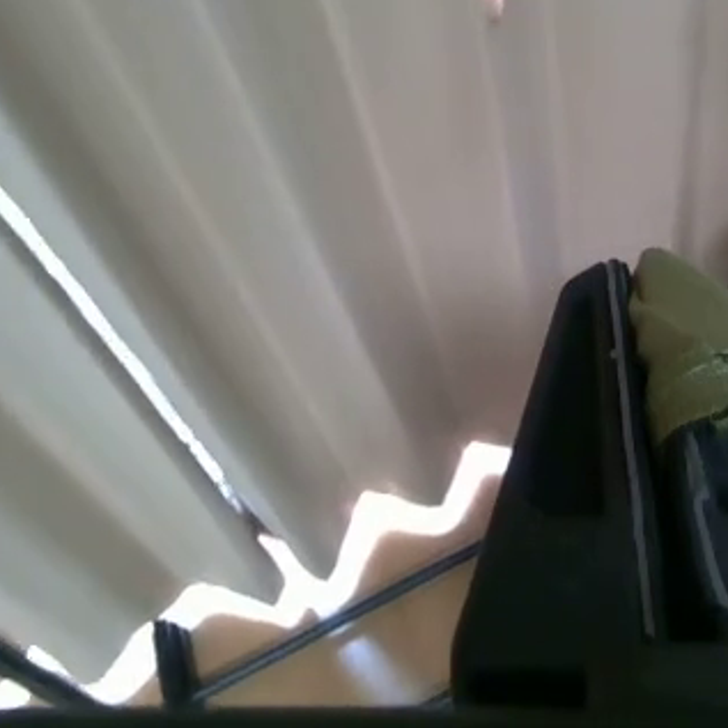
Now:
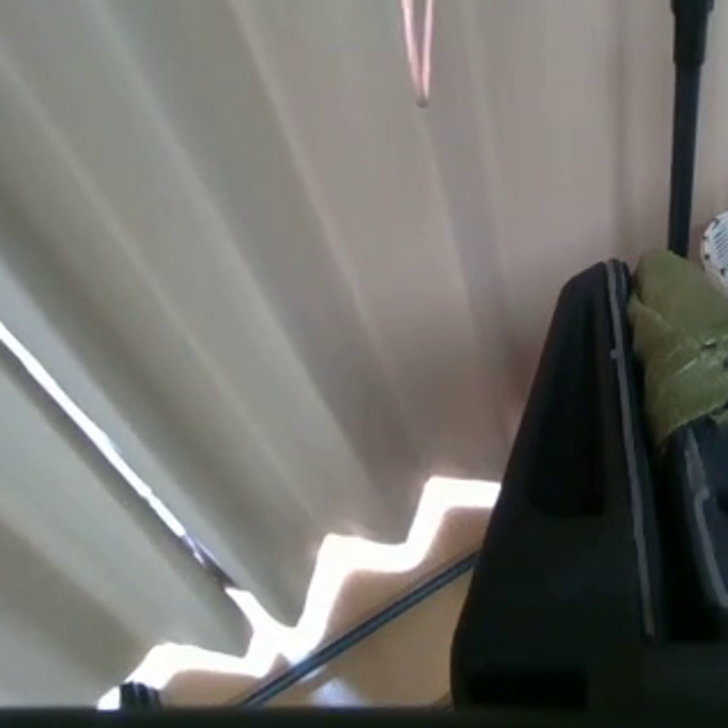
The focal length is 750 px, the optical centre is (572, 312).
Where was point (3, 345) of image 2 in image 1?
[51, 274]
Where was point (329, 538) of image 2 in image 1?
[365, 495]
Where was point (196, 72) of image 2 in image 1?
[258, 0]
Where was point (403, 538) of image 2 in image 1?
[439, 501]
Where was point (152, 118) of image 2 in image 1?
[210, 46]
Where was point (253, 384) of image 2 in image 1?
[299, 334]
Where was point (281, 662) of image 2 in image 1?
[310, 615]
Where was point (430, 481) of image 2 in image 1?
[470, 446]
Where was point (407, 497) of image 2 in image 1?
[446, 460]
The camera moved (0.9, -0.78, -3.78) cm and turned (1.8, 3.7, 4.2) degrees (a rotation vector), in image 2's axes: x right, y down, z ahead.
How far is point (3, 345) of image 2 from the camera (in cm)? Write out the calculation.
Same point in image 1: (51, 274)
Lens distortion: too large to triangulate
Depth: about 59.4 cm
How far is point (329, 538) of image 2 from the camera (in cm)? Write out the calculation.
Same point in image 1: (365, 495)
Lens distortion: small
Corrected for the turn = (365, 495) rotated by (-1.8, -3.7, -4.2) degrees = (325, 541)
Disparity in x = 325 - 329 = -4 px, too small to triangulate
Depth: about 103.1 cm
